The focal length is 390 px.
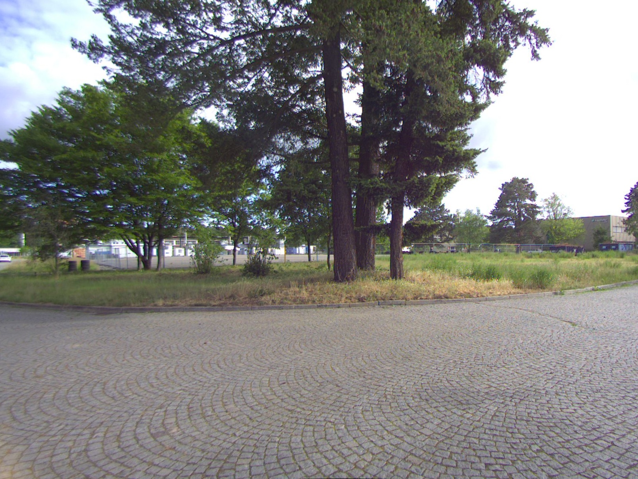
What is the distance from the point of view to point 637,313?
26.7 ft

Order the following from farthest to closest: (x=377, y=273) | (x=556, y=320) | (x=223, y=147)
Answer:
1. (x=377, y=273)
2. (x=223, y=147)
3. (x=556, y=320)

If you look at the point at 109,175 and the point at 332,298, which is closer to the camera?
the point at 332,298

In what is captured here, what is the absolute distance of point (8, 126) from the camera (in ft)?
76.4

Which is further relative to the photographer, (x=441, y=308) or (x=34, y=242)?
(x=34, y=242)

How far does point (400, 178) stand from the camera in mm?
13422

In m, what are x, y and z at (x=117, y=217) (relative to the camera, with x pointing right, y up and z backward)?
(-12.60, 1.31, -25.68)

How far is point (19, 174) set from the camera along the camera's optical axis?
76.1 ft

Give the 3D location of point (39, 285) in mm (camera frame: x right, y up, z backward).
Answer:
(-9838, -1572, -14636)

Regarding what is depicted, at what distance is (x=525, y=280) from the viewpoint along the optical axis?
46.8 feet

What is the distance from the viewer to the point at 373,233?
15.0 meters

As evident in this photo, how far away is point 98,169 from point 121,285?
11.2 m

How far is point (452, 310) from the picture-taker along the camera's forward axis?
9.09 meters

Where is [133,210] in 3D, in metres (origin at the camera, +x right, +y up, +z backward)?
(-10.47, 1.56, -23.15)

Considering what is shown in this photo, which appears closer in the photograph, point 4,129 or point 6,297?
point 6,297

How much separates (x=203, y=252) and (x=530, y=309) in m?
16.4

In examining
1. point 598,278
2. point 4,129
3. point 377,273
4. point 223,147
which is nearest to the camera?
point 223,147

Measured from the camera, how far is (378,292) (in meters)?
11.5

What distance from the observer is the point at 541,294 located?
1196 cm

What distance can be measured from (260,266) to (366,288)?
8.21 metres

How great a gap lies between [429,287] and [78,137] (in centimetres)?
2129

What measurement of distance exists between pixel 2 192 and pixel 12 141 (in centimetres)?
291

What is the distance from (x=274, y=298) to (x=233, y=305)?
44.4 inches
